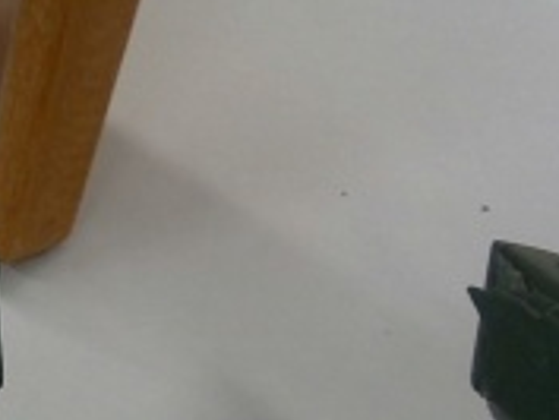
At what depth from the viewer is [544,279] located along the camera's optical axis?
3.49 inches

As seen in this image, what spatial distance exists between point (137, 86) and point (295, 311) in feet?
0.286

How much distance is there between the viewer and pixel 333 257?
0.174 m

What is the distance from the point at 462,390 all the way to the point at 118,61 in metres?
0.102

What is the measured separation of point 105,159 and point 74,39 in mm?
60

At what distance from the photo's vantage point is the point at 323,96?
211mm

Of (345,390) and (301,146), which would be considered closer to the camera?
(345,390)

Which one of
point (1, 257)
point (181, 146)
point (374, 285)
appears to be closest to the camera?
point (1, 257)

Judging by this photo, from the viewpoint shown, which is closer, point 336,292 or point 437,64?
point 336,292

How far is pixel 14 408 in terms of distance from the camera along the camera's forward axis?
0.138m

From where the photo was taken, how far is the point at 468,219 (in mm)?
187

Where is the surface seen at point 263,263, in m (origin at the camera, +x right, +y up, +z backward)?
(-0.004, -0.013, -0.170)

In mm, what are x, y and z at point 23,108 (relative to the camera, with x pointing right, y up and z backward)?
(-52, 21, -134)

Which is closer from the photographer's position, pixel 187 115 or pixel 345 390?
pixel 345 390

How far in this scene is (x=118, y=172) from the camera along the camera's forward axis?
18.3cm

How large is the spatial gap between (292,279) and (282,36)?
93mm

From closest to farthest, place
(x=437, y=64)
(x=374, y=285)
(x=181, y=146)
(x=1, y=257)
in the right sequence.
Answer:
1. (x=1, y=257)
2. (x=374, y=285)
3. (x=181, y=146)
4. (x=437, y=64)

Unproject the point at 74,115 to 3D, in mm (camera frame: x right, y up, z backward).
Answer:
(-43, 20, -139)

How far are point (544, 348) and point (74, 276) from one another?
110 millimetres

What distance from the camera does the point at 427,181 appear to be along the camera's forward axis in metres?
0.193

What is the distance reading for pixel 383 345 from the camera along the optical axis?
0.160 meters

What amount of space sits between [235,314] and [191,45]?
98mm

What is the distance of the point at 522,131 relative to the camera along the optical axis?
0.210 m
